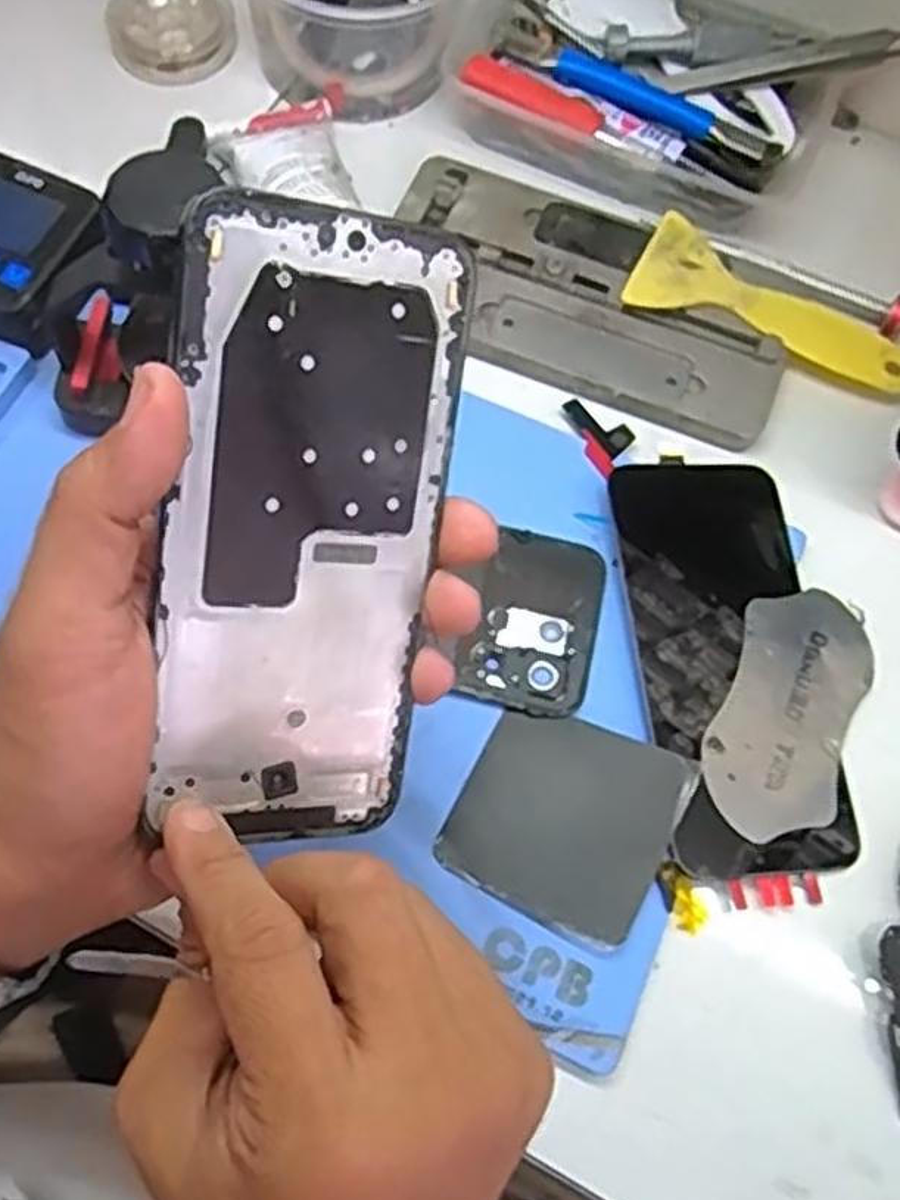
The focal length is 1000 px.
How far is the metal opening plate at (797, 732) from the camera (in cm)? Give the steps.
Opposite edges: (820, 590), (751, 844)
Actual size ~ 9.8 cm
Apparent size = sqrt((820 - 751)**2 + (844 - 590)**2) = 263 px
Depth = focal length * actual size / apparent size = 1000 * 9.8 / 263 = 37.3 cm
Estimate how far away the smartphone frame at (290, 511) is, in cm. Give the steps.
Opposite edges: (335, 210), (256, 841)
Actual size ~ 16.0 cm
Apparent size = sqrt((335 - 256)**2 + (841 - 210)**2) = 636 px
Depth = focal length * actual size / apparent size = 1000 * 16.0 / 636 = 25.2 cm
